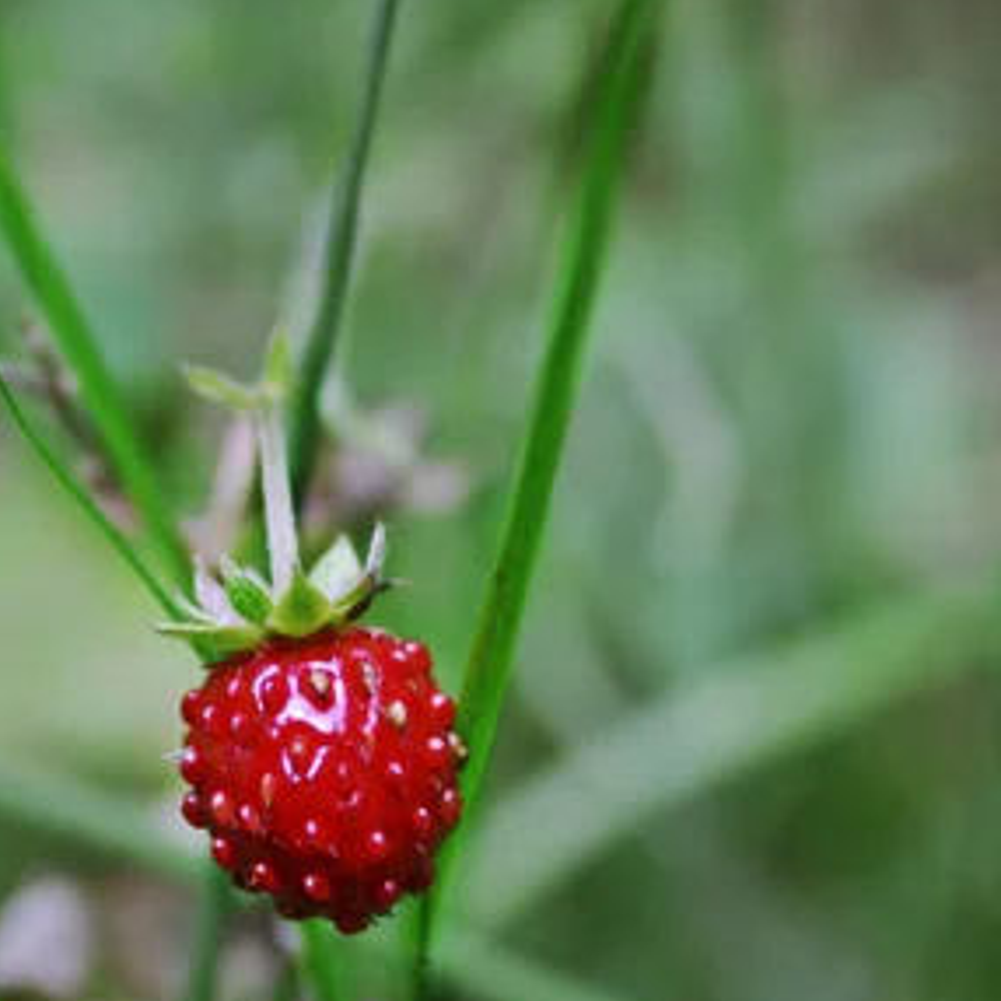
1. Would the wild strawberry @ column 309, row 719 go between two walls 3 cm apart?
Yes.
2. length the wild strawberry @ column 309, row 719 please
2.5 cm.
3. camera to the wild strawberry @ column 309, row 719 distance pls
14.0 cm.
